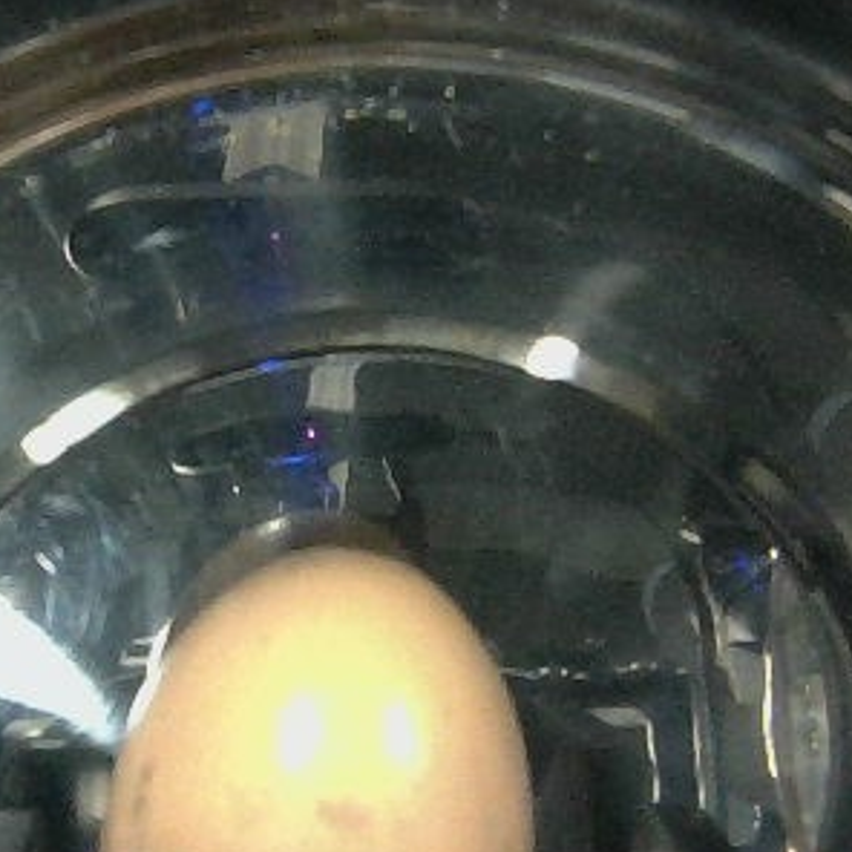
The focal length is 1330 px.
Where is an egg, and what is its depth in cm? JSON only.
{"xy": [320, 830], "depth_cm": 12.0}
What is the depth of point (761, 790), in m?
0.16
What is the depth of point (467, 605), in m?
0.16
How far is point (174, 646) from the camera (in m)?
0.15
